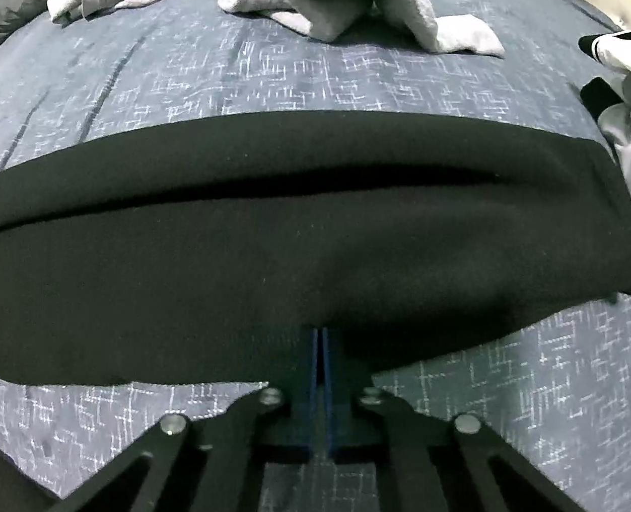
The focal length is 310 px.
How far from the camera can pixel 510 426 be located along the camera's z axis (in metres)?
0.098

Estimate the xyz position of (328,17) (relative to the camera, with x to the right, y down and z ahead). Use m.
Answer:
(0.009, -0.170, 0.173)

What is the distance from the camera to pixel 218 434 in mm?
66

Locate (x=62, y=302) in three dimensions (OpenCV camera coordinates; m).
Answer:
(-0.126, 0.023, 0.114)

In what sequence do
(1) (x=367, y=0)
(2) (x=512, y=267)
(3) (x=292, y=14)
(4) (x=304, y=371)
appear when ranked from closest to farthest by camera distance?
(4) (x=304, y=371) < (2) (x=512, y=267) < (1) (x=367, y=0) < (3) (x=292, y=14)

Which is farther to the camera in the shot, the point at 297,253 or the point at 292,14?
the point at 292,14

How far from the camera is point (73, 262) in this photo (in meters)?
0.122

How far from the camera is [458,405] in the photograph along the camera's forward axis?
0.106 m

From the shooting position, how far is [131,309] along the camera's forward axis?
0.116m

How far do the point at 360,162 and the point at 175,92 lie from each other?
0.468 feet

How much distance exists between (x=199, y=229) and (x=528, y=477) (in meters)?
0.144

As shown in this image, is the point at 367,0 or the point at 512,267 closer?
the point at 512,267

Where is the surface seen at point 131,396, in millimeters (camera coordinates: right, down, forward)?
(-82, 62, 110)

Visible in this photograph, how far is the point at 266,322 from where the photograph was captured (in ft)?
0.378

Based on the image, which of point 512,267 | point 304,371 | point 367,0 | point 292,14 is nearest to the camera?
point 304,371

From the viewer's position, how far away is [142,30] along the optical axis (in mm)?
227

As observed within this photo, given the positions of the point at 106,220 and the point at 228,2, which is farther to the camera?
the point at 228,2

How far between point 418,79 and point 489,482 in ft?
0.701

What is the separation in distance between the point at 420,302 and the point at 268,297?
5.8cm

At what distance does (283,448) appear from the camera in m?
0.066

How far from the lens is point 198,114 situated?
164mm

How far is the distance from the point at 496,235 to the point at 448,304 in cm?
4.1

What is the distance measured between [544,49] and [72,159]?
0.443 metres
